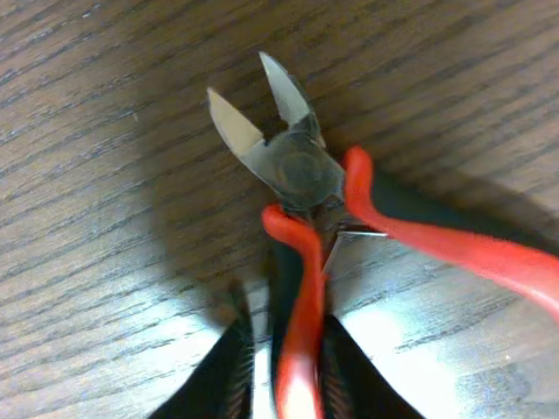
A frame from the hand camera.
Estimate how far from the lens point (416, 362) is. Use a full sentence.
Point (416, 362) is at a depth of 9.8 centimetres.
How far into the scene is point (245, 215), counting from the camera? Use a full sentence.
From where the picture was taken, point (245, 215) is about 8.5 centimetres away.
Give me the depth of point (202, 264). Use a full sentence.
From the lens, point (202, 264) is about 9.0 centimetres away.
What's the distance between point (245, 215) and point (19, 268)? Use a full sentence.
Point (19, 268) lies at a distance from point (245, 215) of about 5.7 centimetres.
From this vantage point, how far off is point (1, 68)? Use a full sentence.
The camera is separated from point (1, 68) by 7.6 centimetres.
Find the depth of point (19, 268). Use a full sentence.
Point (19, 268) is at a depth of 9.2 centimetres.
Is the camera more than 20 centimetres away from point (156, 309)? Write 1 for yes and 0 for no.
0
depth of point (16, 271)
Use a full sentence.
Point (16, 271) appears at a camera distance of 9.2 centimetres.
